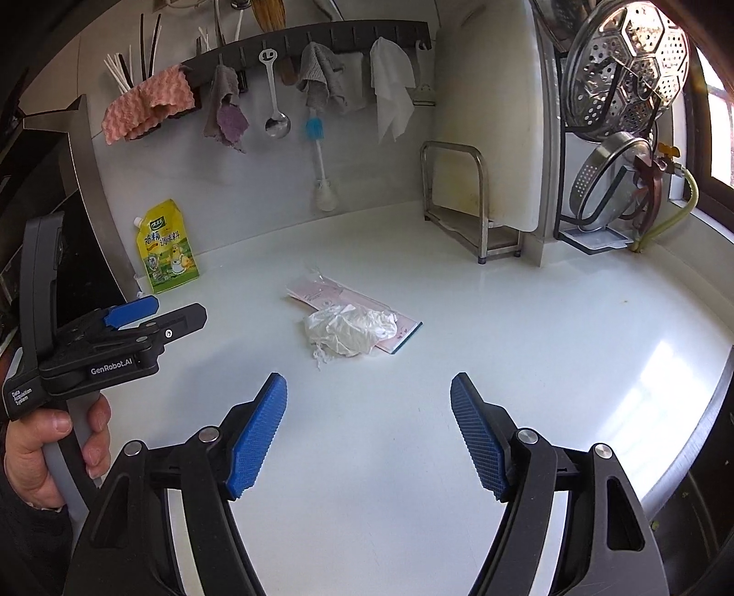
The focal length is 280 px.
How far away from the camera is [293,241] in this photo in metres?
0.531

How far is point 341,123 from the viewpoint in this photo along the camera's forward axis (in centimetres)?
42.5

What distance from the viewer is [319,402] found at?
238 millimetres

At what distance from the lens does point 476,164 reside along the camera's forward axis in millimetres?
322

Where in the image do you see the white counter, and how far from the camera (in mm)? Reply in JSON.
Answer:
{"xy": [551, 321], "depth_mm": 274}

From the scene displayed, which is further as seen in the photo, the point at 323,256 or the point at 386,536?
the point at 323,256

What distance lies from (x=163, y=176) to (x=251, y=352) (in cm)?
42.2

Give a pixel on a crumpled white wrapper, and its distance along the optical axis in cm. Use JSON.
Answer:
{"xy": [351, 333], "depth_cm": 26.8}

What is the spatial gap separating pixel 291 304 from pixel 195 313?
199mm

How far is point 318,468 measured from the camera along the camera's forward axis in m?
0.187

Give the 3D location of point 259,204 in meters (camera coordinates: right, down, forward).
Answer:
(-0.209, -0.208, 0.485)

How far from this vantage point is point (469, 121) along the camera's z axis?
32.4 centimetres

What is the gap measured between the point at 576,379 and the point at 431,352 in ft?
0.490

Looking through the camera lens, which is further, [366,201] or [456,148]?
[366,201]

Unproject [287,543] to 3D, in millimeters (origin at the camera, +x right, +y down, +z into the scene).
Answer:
(-55, 157, 138)

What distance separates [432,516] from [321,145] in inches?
21.49

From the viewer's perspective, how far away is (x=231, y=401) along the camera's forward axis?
0.806ft

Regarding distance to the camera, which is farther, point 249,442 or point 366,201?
point 366,201

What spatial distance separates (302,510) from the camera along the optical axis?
159 mm

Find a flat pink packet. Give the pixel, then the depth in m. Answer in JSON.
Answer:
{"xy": [317, 294], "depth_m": 0.353}
